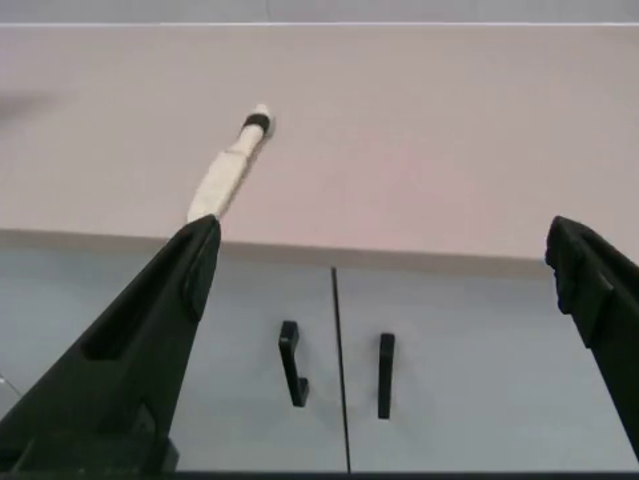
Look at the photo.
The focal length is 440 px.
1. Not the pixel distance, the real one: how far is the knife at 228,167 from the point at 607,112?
approx. 0.348 m
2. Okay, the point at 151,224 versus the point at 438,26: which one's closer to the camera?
the point at 151,224
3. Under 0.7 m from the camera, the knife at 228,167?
yes
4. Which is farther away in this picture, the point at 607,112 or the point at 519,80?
the point at 519,80
